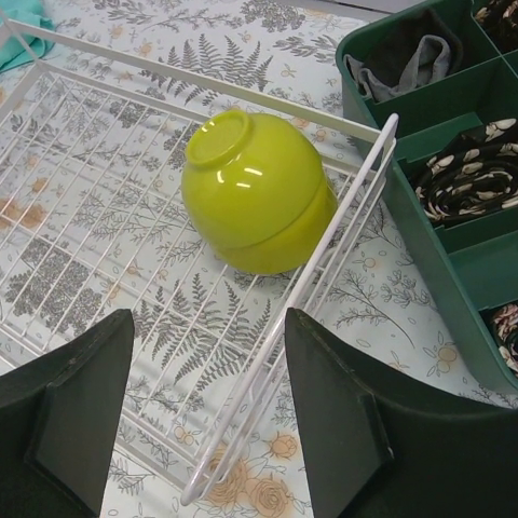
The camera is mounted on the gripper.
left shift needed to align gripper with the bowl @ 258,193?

no

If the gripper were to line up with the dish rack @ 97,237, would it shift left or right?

left

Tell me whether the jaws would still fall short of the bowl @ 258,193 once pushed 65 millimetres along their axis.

yes

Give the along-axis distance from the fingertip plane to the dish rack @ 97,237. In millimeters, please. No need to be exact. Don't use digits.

two hundred twenty-two millimetres

